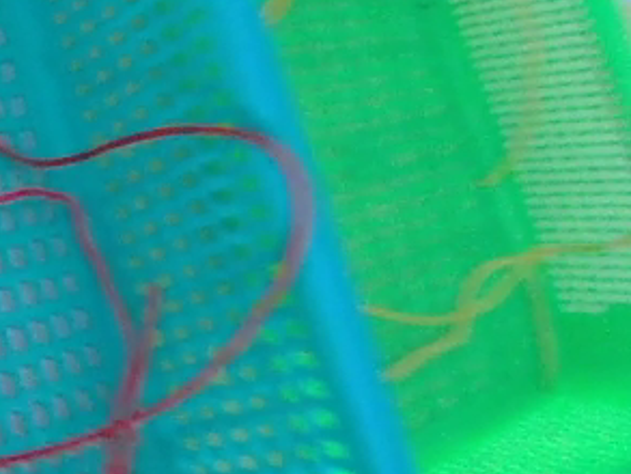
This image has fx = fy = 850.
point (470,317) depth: 46.8cm
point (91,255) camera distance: 33.7cm
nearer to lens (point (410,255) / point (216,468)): Point (216,468)
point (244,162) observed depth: 29.1cm
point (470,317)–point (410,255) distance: 5.0cm
